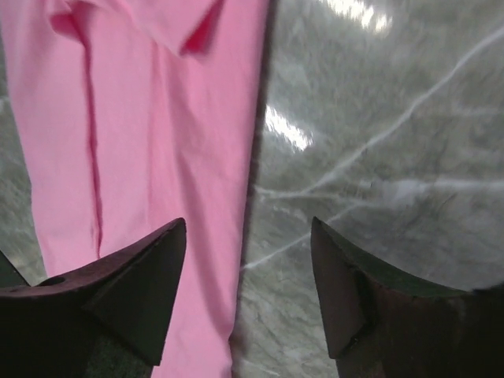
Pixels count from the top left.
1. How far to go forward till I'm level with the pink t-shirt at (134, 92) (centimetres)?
Roughly 9.6 centimetres ahead of the tips.
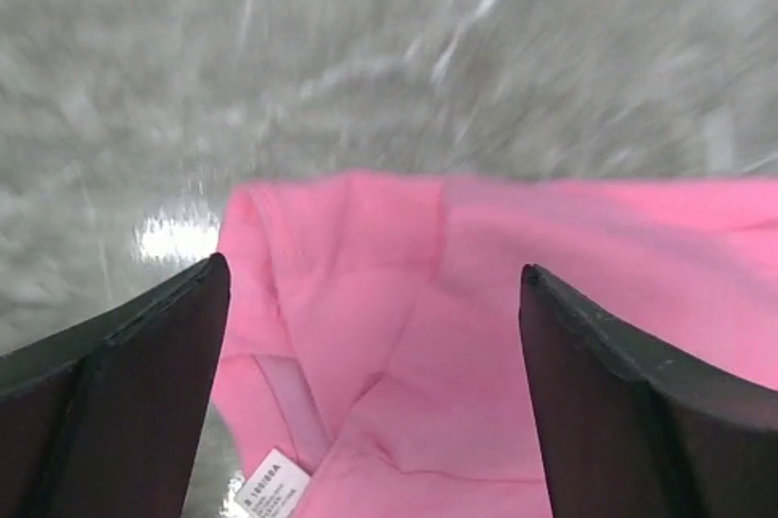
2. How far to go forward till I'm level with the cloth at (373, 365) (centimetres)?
Roughly 4.1 centimetres ahead of the tips.
